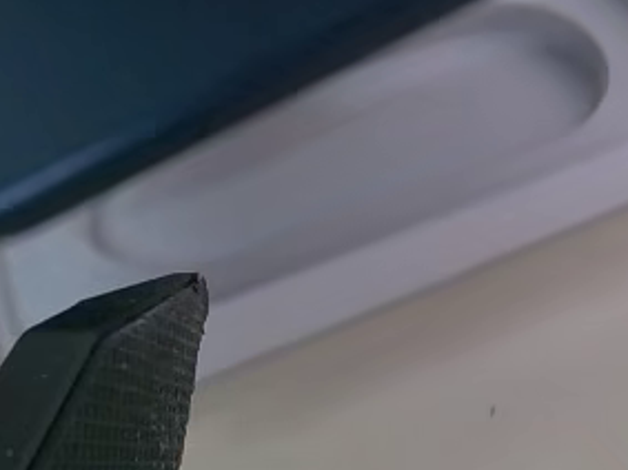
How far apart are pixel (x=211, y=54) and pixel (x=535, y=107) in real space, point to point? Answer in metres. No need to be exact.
0.12 metres or so.

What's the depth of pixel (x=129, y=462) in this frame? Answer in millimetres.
Maybe 79 millimetres.

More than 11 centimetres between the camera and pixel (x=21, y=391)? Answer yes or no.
No.

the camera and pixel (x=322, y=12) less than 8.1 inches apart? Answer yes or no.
Yes.

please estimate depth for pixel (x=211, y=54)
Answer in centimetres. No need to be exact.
Looks like 14 centimetres.

